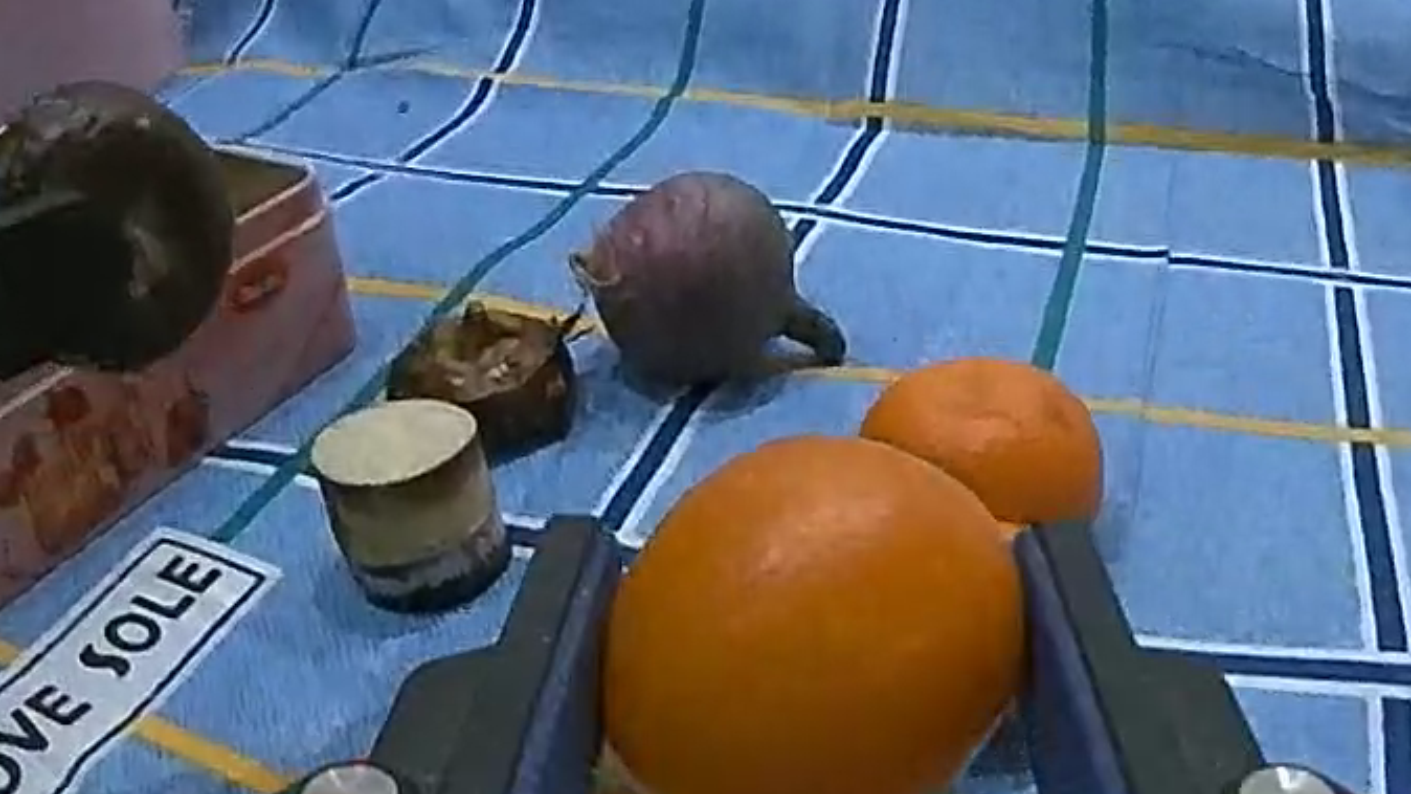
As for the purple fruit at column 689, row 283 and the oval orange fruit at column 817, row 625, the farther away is the purple fruit.
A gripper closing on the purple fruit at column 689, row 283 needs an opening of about 46 mm.
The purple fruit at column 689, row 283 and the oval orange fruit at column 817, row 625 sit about 189 mm from each other.
